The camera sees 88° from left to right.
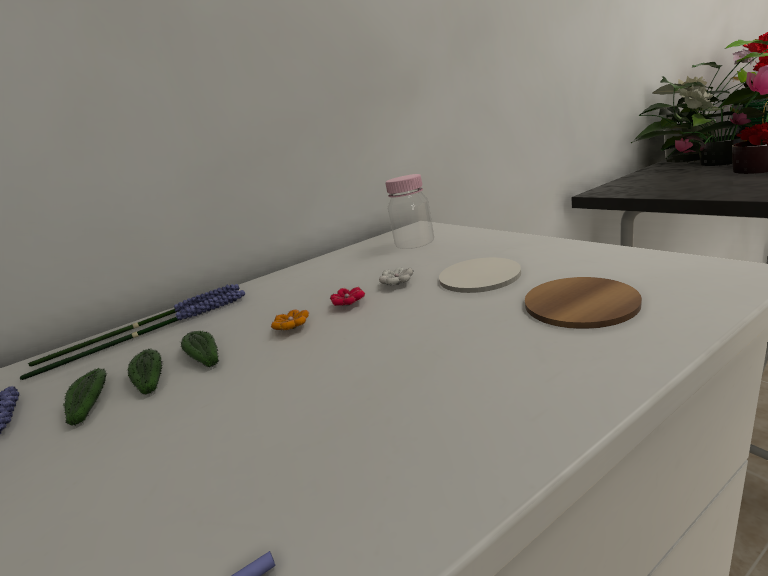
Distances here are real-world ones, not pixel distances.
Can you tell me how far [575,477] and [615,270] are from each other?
230 millimetres

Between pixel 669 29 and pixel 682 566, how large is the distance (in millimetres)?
1148

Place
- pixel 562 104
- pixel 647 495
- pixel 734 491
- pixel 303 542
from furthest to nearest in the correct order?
1. pixel 562 104
2. pixel 734 491
3. pixel 647 495
4. pixel 303 542

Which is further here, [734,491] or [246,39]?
[246,39]

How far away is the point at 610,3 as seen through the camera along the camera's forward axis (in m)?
0.829

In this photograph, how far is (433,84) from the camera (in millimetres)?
658

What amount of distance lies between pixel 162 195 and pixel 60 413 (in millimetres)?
284

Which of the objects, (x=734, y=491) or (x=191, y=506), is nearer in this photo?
(x=191, y=506)

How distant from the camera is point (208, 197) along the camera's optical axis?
0.524 m

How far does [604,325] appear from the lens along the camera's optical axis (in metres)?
0.268

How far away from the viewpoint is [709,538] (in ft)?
1.129

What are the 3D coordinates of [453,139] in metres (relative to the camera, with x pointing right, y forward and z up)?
(0.124, 0.702, 0.264)

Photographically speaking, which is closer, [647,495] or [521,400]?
[521,400]

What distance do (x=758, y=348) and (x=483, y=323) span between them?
0.209 meters

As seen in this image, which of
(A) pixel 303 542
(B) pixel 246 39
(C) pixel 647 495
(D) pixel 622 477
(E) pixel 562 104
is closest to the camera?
(A) pixel 303 542

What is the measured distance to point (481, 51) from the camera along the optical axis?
2.270 ft

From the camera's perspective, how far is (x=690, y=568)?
33.5 cm

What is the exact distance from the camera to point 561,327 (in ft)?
0.915

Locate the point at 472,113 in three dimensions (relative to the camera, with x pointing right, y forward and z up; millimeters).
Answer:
(159, 711, 314)

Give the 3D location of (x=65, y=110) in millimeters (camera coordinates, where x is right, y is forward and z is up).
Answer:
(-350, 433, 195)

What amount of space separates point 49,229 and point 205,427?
362mm

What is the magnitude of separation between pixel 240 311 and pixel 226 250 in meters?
0.141

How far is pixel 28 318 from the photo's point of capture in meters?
0.456
